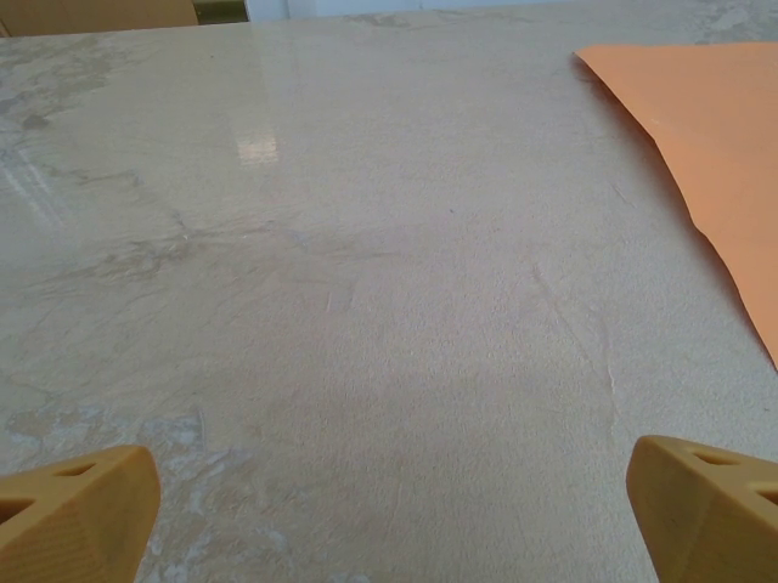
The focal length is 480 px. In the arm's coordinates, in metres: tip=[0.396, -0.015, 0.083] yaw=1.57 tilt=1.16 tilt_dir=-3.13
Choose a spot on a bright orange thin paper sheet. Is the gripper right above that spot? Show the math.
Bright orange thin paper sheet: at (703, 100)
Where the gripper would land: (392, 542)
Error right in the picture ≈ 0.197 m
Error up in the picture ≈ 0.251 m
Picture right, in the arm's axes = (cos(yaw), sin(yaw)) = (cos(1.57), sin(1.57)) = (0.001, 1.000)
Picture up, in the arm's axes = (-sin(yaw), cos(yaw)) = (-1.000, 0.001)
Move = error right × picture right + error up × picture up = 0.197 × (0.001, 1.000) + 0.251 × (-1.000, 0.001) = (-0.251, 0.197) m
Target = tip + move = (0.396, -0.015) + (-0.251, 0.197) = (0.145, 0.182) m
Length of the move = √((-0.251)² + 0.197²) = 0.319 m
Lined up (within 0.02 m)? 0.319 ≥ 0.02, so no
